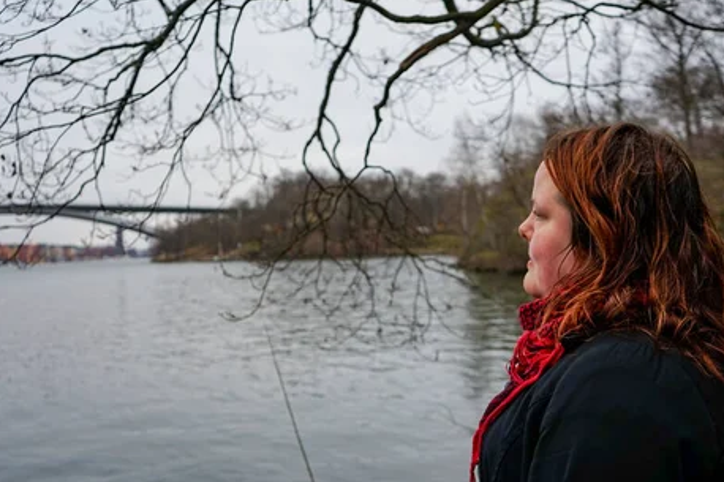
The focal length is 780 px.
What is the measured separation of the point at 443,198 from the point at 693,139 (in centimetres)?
1617

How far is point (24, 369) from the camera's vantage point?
15714mm

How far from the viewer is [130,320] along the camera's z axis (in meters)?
25.7

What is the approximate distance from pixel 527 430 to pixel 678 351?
258 mm

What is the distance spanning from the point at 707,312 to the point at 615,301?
167 mm

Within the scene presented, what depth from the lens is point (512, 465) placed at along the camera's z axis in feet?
4.13

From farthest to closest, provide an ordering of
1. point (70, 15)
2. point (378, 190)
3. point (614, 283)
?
point (378, 190) → point (70, 15) → point (614, 283)

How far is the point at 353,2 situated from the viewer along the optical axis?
4.12m

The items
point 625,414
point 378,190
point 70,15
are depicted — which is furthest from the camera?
point 378,190

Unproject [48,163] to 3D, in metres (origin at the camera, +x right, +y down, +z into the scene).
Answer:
(-1.46, -0.36, 3.61)

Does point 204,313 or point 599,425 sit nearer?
point 599,425

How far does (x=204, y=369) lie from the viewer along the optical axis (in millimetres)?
15041

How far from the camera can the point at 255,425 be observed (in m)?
10.7

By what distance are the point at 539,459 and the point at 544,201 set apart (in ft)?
1.57

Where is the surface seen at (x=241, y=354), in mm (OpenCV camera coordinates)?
(-2571, 2419, 16591)

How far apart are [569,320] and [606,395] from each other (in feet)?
0.59

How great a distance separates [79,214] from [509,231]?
25162mm

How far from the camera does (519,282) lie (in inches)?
1118

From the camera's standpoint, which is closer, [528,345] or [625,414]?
[625,414]

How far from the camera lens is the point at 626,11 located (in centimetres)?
462

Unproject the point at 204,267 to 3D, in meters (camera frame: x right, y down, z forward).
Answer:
(-14.42, 2.46, 71.47)

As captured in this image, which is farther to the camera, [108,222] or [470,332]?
[470,332]

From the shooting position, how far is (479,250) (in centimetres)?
2868
